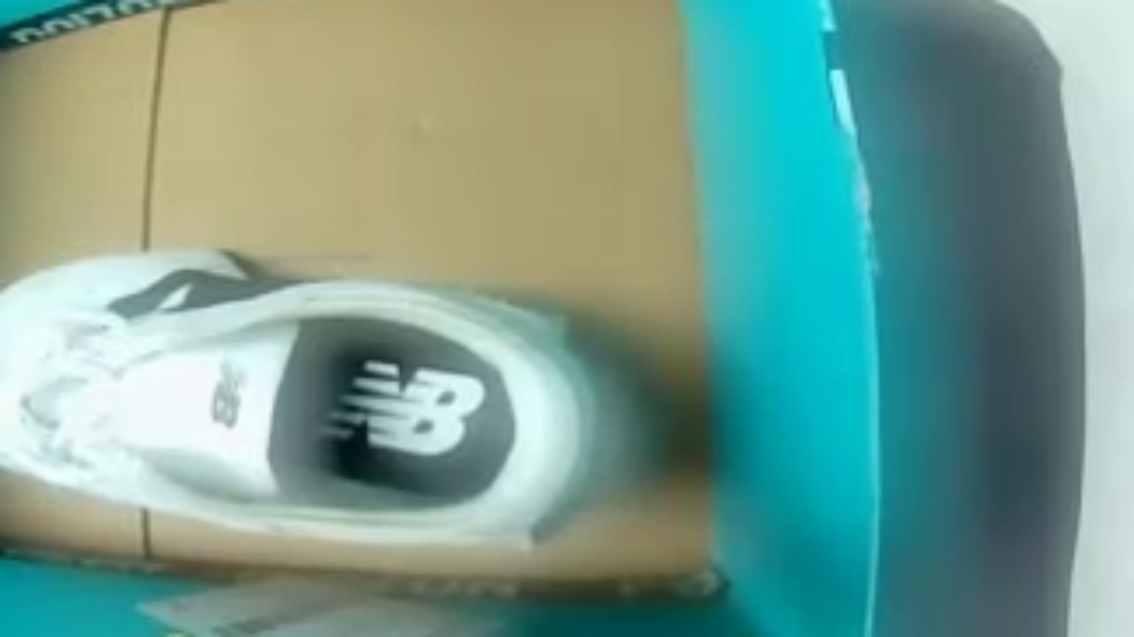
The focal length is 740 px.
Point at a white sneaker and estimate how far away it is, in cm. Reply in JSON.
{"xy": [334, 411], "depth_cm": 25.0}
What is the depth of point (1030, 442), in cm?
28.2
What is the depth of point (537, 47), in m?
0.300
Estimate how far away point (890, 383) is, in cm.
29.0
